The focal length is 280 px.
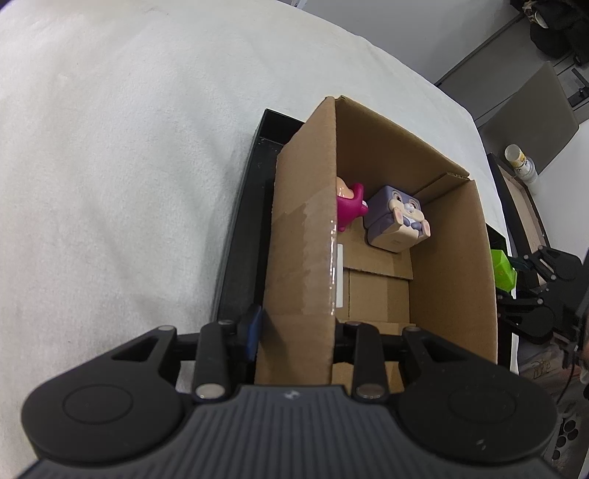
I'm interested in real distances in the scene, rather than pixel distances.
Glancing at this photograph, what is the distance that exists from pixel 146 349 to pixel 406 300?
222 mm

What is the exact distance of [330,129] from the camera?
128 millimetres

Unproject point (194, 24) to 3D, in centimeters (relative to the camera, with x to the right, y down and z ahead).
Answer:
(-12.9, -30.0, 26.2)

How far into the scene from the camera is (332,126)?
0.424 feet

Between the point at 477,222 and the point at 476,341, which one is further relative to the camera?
the point at 477,222

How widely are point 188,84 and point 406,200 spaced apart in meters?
0.24

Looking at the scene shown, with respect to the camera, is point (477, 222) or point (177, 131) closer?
point (477, 222)

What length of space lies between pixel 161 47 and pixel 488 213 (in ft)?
1.87

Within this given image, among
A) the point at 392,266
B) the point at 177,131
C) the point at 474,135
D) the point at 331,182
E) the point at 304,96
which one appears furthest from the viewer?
the point at 474,135

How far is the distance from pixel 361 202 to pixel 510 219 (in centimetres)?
54.1

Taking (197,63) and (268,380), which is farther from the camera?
(197,63)

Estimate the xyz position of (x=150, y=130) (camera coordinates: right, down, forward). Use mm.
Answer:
(-118, -96, 193)

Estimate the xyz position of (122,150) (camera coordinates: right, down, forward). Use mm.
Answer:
(-133, -75, 177)

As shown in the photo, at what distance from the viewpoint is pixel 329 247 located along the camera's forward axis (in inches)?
4.15

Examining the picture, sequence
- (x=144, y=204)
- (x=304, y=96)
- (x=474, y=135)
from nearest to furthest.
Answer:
1. (x=144, y=204)
2. (x=304, y=96)
3. (x=474, y=135)

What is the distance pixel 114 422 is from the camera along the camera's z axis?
4.2 cm

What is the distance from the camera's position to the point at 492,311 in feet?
0.50

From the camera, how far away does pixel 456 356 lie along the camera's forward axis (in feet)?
0.23

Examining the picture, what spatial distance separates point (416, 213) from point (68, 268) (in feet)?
0.88

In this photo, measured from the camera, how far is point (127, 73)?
7.88 inches

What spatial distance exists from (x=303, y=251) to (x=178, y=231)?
104mm

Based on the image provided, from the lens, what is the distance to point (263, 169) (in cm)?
22.1

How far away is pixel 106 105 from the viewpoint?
0.595 ft
